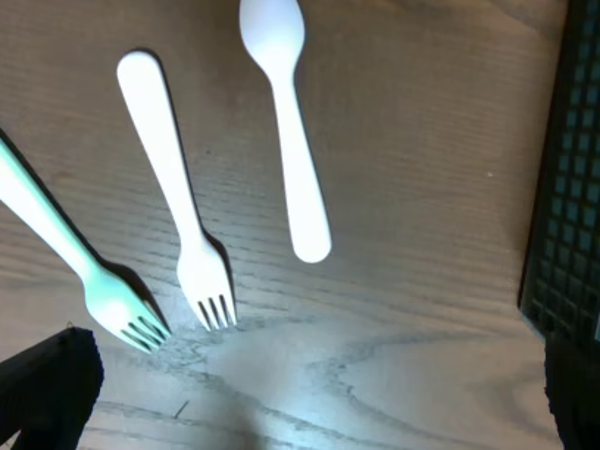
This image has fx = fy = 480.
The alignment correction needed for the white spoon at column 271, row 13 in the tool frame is 2.3cm left and 4.3cm up.
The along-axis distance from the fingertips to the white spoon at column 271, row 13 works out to 19.6cm.
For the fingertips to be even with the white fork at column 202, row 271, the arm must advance 15.0cm.
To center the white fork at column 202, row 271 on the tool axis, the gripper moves 6.4cm left and 8.9cm down.
